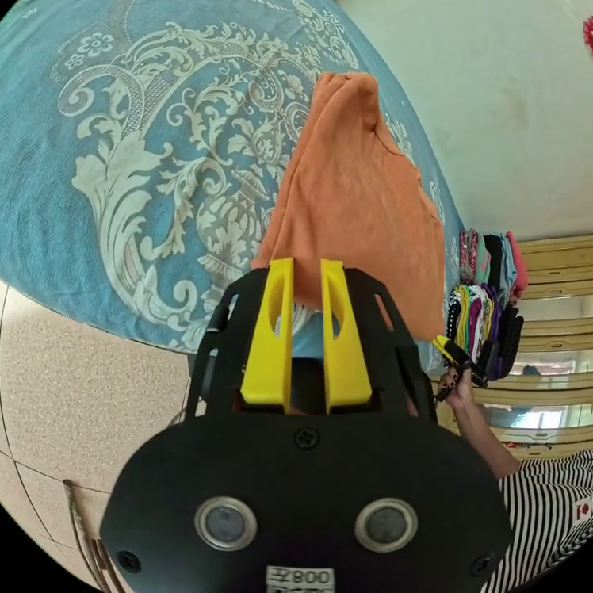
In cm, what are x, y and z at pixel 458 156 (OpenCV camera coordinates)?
(110.1, -91.7, 105.9)

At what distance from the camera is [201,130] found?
0.206 metres

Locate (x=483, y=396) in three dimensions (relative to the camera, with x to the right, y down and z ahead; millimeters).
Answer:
(1693, 982, 1497)

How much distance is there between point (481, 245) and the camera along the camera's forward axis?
1.379 m

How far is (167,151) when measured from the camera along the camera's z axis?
0.595 feet

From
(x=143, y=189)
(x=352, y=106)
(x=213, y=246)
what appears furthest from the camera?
(x=352, y=106)

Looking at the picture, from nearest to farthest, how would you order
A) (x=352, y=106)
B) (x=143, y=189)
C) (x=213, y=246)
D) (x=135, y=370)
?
(x=143, y=189) < (x=213, y=246) < (x=352, y=106) < (x=135, y=370)

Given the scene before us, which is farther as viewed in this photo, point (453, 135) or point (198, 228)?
point (453, 135)

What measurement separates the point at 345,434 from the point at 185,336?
221 mm

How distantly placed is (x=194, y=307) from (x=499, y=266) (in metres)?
1.997

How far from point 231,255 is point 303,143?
187mm

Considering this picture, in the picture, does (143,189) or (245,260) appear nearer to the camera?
(143,189)

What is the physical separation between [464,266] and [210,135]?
1899mm

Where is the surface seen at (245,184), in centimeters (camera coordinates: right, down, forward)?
(-6.6, -14.0, 25.4)

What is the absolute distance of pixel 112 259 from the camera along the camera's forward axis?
0.159 m

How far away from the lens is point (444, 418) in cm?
166.9

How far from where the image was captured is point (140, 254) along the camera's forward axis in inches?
6.97

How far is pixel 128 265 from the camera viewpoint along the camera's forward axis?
0.171 meters

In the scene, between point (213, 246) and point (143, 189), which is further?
point (213, 246)

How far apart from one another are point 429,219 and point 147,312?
781 millimetres

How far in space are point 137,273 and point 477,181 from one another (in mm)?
1991

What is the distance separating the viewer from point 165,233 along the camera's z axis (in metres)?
0.191

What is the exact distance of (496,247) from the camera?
1.317m
